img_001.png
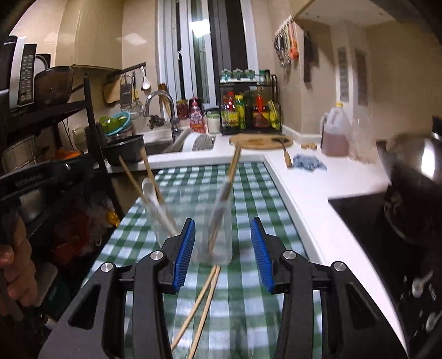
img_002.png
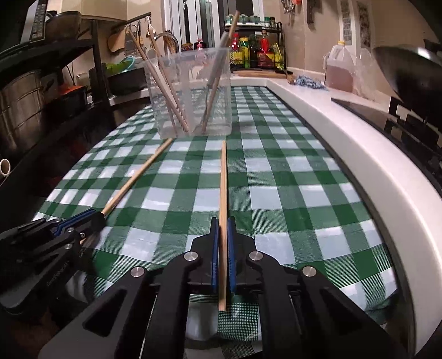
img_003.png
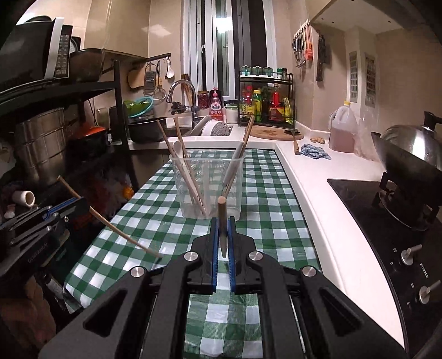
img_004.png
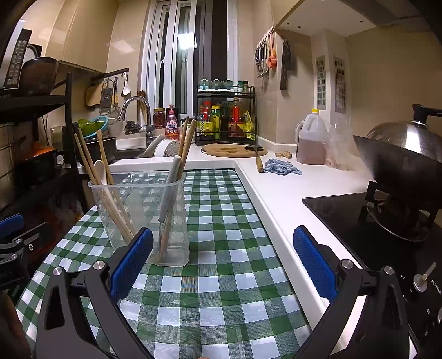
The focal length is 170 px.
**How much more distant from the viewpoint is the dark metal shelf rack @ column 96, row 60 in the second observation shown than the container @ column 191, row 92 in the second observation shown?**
~10.9 inches

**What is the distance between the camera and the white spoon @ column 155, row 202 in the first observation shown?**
~10.9 inches

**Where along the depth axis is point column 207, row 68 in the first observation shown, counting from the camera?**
~45.0 inches

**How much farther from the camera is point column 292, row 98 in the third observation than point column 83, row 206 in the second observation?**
34.3 inches

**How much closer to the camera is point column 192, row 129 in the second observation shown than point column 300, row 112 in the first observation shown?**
18.3 inches

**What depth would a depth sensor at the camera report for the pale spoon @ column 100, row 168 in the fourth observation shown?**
~8.9 inches

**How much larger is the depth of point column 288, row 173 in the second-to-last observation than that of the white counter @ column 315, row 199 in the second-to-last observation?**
~7.0 inches

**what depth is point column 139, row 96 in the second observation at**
~28.1 inches

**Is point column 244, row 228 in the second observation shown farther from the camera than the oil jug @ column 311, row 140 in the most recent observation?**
nope

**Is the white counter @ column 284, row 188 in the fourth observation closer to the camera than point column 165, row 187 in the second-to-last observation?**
yep

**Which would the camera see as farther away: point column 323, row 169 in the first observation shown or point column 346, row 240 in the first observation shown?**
point column 323, row 169 in the first observation shown

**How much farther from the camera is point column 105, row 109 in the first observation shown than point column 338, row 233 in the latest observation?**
35.9 inches

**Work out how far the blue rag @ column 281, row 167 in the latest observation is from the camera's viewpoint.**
~21.9 inches

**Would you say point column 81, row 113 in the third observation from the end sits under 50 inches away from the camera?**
yep

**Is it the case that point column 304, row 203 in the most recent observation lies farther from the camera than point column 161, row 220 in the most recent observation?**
yep

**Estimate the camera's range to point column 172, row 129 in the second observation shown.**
~11.9 inches

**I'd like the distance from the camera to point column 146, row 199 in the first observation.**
~10.6 inches

